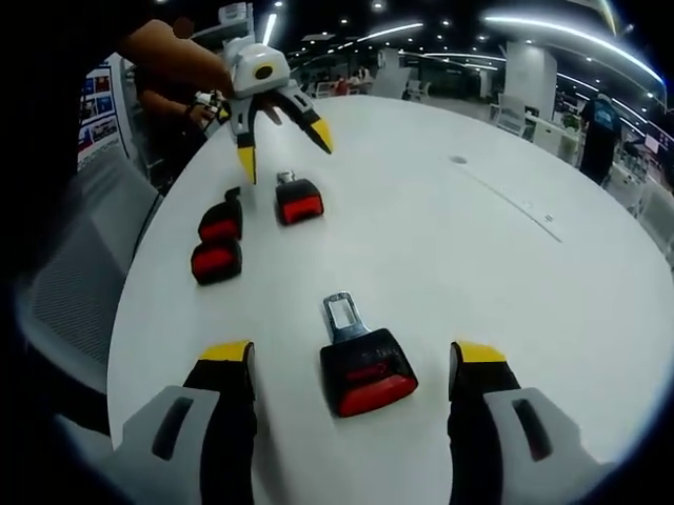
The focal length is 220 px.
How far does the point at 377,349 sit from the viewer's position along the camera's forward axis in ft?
0.406

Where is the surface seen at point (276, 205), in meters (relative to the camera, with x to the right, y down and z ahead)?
(-0.095, -0.063, 0.303)

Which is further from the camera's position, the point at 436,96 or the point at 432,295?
the point at 436,96

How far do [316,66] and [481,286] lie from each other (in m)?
6.106

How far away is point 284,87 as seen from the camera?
0.771 ft

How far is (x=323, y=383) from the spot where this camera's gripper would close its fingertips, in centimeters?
3.6

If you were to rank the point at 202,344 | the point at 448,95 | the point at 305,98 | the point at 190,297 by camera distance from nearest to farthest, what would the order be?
the point at 202,344
the point at 190,297
the point at 305,98
the point at 448,95

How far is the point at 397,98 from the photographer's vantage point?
3.660ft

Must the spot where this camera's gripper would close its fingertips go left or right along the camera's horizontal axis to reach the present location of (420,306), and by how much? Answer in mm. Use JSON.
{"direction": "right", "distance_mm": 61}

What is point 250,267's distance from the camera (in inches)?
8.58

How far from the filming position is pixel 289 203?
0.785 ft

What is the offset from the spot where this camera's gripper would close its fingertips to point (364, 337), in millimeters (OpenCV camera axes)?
(10, -6, 8)

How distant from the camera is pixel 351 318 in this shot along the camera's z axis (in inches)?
6.40

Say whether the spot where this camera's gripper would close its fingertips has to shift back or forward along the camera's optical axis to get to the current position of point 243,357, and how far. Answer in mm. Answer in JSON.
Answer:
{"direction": "back", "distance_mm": 41}

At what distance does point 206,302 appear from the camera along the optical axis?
186mm

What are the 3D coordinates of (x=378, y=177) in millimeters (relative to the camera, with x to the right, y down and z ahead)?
(56, -115, 338)

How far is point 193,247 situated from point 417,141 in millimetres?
483

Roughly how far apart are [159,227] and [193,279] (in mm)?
201

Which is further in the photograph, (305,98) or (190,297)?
(305,98)

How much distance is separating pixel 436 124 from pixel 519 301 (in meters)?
0.607

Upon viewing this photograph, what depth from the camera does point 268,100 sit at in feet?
0.826

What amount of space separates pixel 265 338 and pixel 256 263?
89 millimetres

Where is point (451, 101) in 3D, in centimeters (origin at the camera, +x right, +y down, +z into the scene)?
(228.6, -315.0, 354.2)

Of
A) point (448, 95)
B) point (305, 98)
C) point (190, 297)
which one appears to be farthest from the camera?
point (448, 95)

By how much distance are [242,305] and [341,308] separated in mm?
91

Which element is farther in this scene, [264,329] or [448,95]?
[448,95]

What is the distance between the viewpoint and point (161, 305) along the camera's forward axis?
180mm
